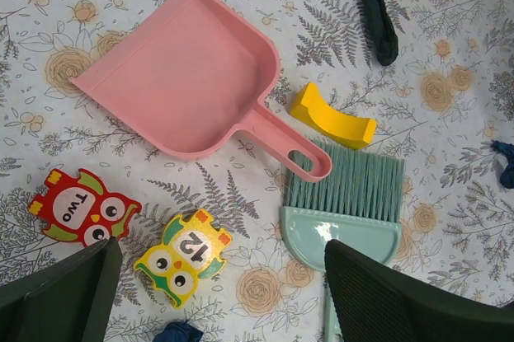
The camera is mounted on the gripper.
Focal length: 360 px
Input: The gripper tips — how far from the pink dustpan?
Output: 8.0 inches.
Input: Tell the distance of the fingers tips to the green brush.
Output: 8.3 inches.
